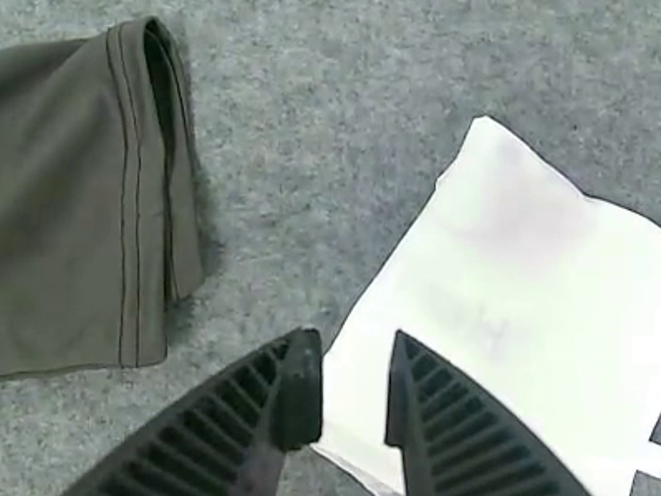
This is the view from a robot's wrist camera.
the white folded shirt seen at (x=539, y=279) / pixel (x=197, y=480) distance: 27 cm
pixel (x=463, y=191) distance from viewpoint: 34 cm
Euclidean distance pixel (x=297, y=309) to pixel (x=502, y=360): 10 cm
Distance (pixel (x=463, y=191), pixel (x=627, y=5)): 16 cm
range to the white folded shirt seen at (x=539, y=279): 35 cm
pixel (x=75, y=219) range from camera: 33 cm
